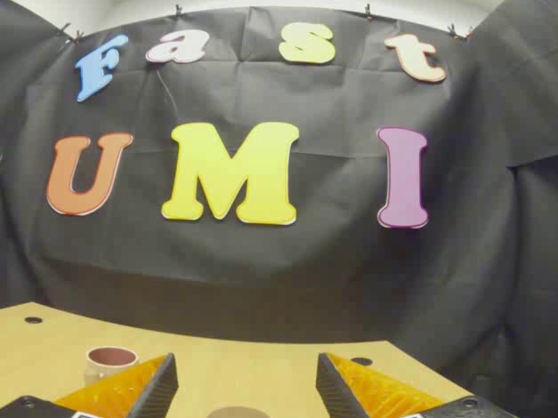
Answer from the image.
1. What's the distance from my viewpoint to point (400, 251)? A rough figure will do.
71 cm
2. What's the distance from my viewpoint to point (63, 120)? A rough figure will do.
82 cm
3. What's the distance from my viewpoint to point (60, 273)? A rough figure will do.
67 cm
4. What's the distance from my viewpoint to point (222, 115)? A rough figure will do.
82 cm
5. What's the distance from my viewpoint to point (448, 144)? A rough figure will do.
74 cm
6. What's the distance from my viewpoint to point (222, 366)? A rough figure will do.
51 cm
